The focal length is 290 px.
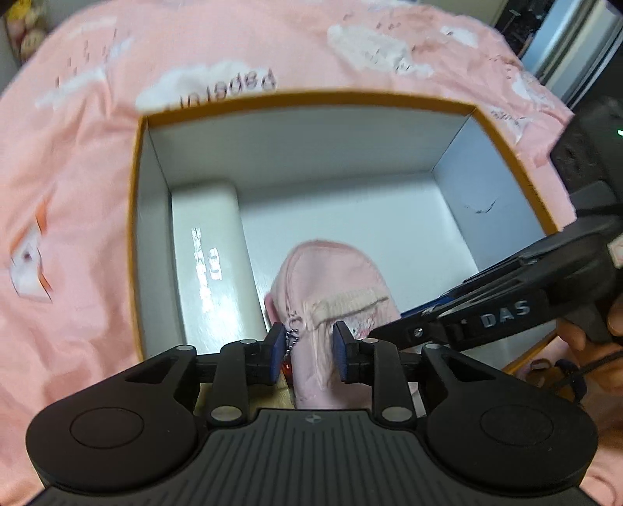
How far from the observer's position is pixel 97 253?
0.196m

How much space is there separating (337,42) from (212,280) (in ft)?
1.381

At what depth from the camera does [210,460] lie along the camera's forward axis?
44 mm

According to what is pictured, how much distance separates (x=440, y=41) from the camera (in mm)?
581

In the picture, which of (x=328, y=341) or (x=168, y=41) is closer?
(x=328, y=341)

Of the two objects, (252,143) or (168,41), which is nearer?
(252,143)

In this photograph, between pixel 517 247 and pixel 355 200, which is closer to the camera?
pixel 517 247

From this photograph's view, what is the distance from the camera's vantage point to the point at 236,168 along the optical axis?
23.9 centimetres

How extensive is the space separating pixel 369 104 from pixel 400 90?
0.167m

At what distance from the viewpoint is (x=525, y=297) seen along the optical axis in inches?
3.62

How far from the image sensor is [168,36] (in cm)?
27.6

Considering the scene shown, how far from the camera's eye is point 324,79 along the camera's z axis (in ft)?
0.971

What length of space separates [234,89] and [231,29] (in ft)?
0.387

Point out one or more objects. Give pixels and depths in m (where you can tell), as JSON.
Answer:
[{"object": "white glasses case", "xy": [207, 256]}, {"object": "orange-rimmed box", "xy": [312, 97], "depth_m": 0.191}]

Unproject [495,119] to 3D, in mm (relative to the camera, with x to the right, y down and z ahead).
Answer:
(310, -238, 378)

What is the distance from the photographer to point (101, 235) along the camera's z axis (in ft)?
0.674

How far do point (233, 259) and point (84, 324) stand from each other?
0.438ft

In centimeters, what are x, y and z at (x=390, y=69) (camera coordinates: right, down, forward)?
(14.2, -34.6, 43.3)
